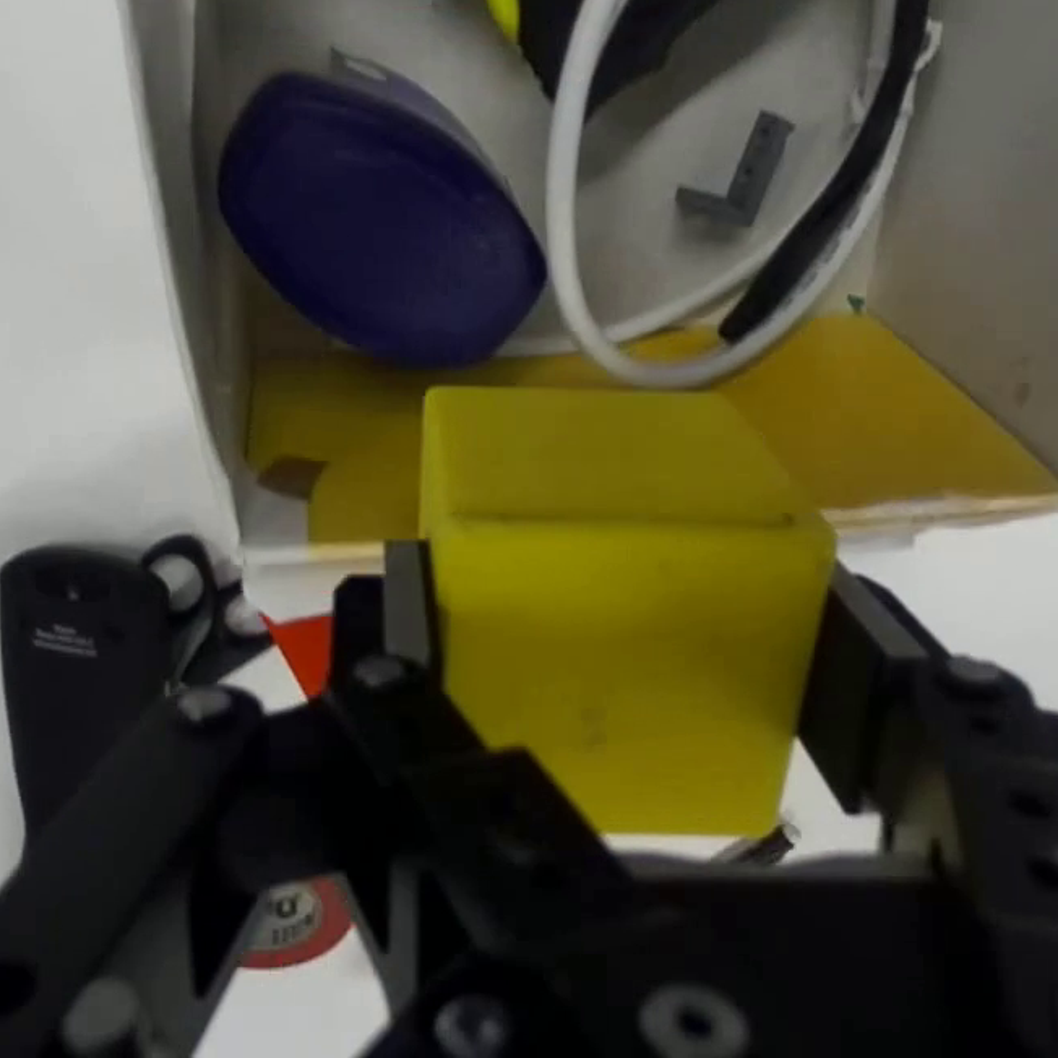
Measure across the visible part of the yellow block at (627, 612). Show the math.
Actual span ≈ 5.0 cm
Opposite edges: (439, 607), (820, 618)
Apparent span = √((820 - 439)² + (618 - 607)²) = 381 px
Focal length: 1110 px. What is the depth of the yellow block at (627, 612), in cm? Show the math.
Distance from the camera = focal length · actual span / apparent span = 1110 · 5.0 / 381 = 14.6 cm
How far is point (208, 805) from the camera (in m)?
0.104
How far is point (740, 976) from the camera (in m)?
0.073
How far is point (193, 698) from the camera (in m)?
0.118
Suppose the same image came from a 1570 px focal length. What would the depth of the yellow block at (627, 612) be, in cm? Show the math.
Distance from the camera = focal length · actual span / apparent span = 1570 · 5.0 / 381 = 20.6 cm
